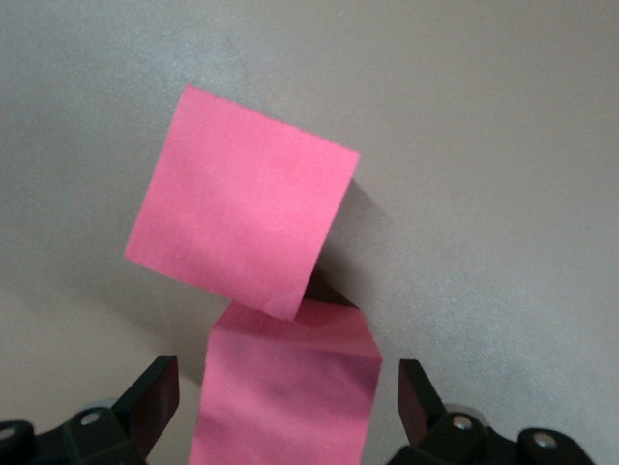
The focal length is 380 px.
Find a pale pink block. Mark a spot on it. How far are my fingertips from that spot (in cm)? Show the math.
Where the fingertips would meet: pixel (289, 378), depth ≈ 16.4 cm
Pale pink block: pixel (288, 387), depth ≈ 12.5 cm
Ahead = object depth − fingertip depth = 12.5 − 16.4 = -3.9 cm
Right of the fingertips ≈ 0.2 cm
Down from the fingertips ≈ -1.2 cm
Total distance = √(ahead² + right² + down²) = √((-3.9)² + 0.2² + (-1.2)²) = 4.1 cm
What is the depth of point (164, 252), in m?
0.120
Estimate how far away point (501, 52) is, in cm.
17.5
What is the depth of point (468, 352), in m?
0.190
